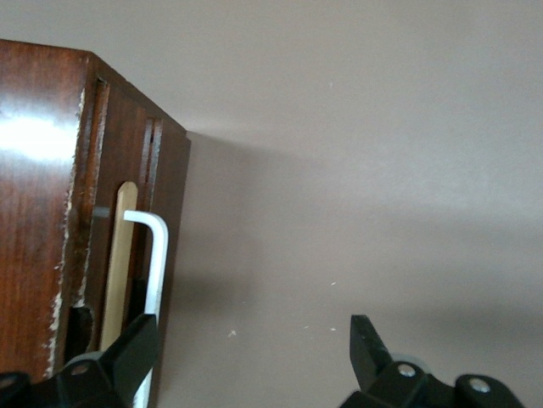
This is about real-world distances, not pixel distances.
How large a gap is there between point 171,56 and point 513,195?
44.3 centimetres

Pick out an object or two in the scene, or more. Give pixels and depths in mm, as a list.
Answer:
- handle bar (157, 263): 246 mm

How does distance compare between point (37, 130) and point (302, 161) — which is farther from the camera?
point (302, 161)

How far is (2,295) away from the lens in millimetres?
184

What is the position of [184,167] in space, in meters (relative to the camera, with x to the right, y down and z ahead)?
(-0.103, -0.046, 0.379)

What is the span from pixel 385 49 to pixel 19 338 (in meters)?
0.434

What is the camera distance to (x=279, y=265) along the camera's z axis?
39.5cm

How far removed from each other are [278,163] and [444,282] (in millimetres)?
245

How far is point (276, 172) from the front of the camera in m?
0.394

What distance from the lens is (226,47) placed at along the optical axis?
0.390 m

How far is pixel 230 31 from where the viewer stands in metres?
0.390

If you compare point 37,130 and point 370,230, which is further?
point 370,230

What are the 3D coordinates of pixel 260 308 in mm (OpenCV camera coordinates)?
(-17, 121, 396)

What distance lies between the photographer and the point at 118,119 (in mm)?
223

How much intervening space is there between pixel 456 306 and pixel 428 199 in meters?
0.134

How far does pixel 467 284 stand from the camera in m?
0.394

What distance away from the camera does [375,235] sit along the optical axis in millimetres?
394

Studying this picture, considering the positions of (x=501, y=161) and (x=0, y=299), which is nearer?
(x=0, y=299)
